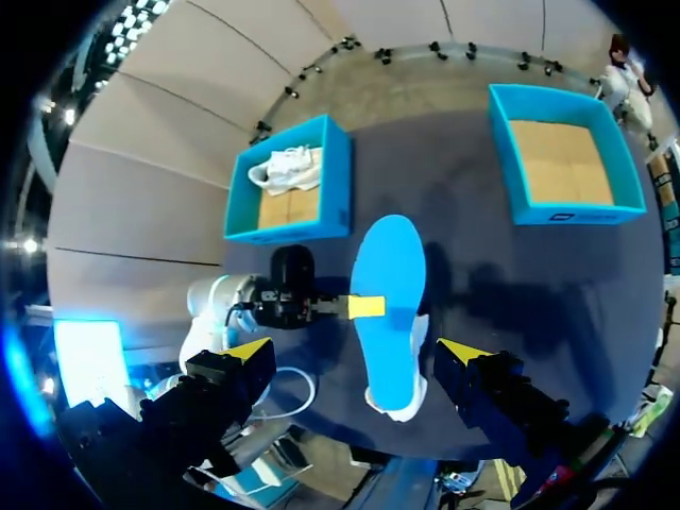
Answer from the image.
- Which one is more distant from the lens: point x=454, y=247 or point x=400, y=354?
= point x=454, y=247
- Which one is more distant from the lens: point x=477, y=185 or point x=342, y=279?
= point x=342, y=279
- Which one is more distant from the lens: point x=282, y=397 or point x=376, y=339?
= point x=282, y=397
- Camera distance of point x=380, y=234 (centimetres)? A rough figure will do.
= 27
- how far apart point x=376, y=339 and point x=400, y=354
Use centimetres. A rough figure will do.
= 3
